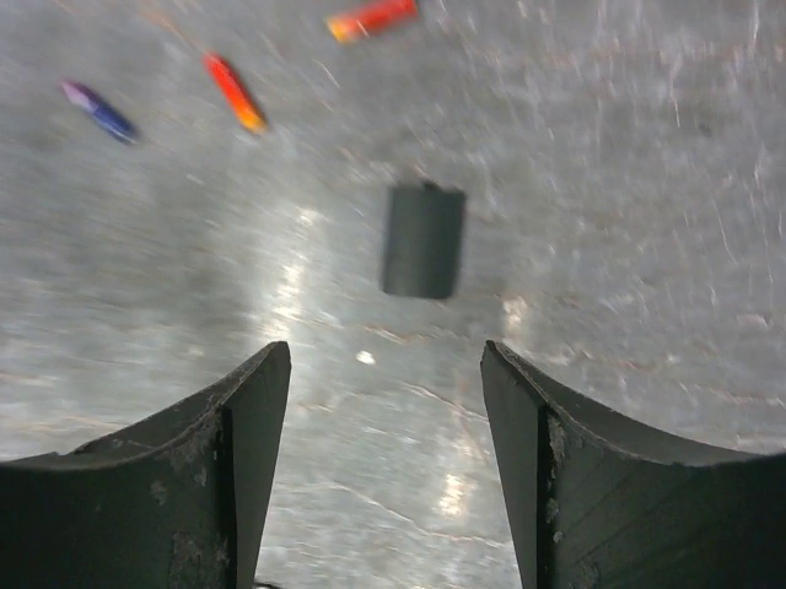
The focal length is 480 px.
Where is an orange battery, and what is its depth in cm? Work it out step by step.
Position in the image: (243, 107)
Endpoints: (209, 54), (259, 131)
Size in pixels = sqrt((259 - 209)^2 + (131 - 54)^2) = 92 px
Real size: about 4.8 cm
Depth = focal length * real size / size in pixels = 480 * 4.8 / 92 = 25.0 cm
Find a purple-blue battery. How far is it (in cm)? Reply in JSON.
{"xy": [80, 95], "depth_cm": 25.8}
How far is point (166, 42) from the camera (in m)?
0.259
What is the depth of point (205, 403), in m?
0.097
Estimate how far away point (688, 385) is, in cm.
24.1
